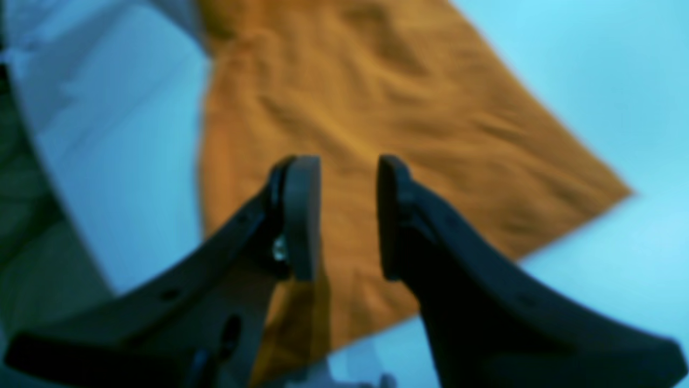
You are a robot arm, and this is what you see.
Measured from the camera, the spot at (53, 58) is 11.5 in away.
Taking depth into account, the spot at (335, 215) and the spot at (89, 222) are 7.7 in apart.
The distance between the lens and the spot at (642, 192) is 6.5 in.
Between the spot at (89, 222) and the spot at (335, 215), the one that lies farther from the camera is the spot at (89, 222).
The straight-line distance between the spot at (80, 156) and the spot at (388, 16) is 11.0 in.
